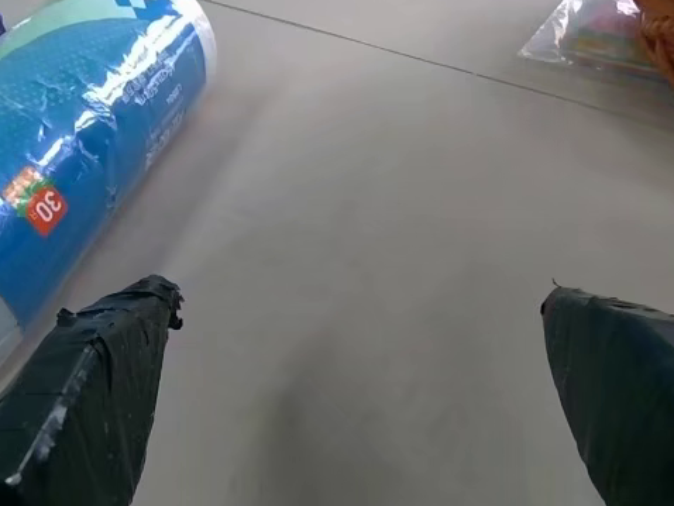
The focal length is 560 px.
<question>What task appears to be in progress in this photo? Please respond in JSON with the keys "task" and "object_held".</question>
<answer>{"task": "unclear; an open gripper is positioned above a surface with packaged items nearby", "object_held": null}</answer>
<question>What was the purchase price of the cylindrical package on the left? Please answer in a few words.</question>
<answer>The photo does not show that.</answer>
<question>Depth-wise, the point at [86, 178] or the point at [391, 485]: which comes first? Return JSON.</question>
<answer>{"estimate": "point at [391, 485]"}</answer>
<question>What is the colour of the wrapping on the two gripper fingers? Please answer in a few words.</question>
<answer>Black.</answer>
